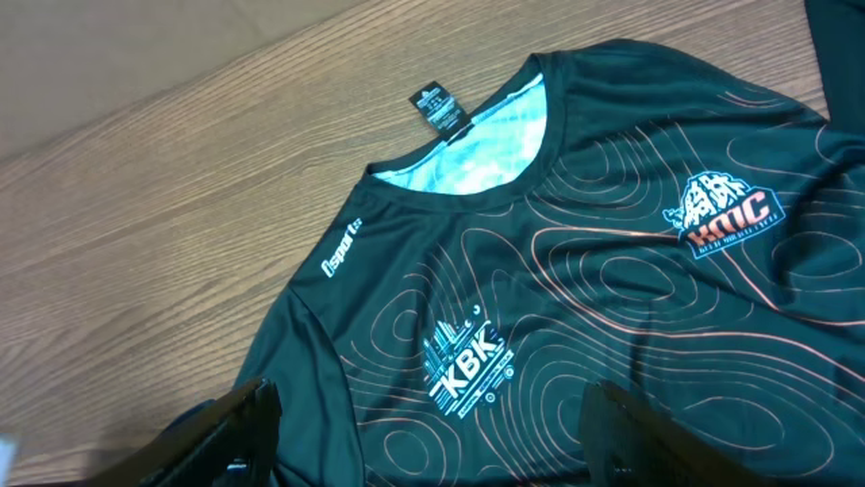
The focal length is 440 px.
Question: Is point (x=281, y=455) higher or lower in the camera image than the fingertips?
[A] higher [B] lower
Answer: B

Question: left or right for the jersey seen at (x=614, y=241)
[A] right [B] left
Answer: A

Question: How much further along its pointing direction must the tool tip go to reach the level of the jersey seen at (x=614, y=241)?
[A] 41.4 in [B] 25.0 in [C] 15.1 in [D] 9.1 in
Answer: D

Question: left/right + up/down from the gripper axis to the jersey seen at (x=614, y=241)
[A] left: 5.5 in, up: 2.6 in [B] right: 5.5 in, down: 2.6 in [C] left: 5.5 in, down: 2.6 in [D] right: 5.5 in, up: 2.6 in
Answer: B

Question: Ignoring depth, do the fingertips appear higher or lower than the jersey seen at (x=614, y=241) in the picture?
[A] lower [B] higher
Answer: A

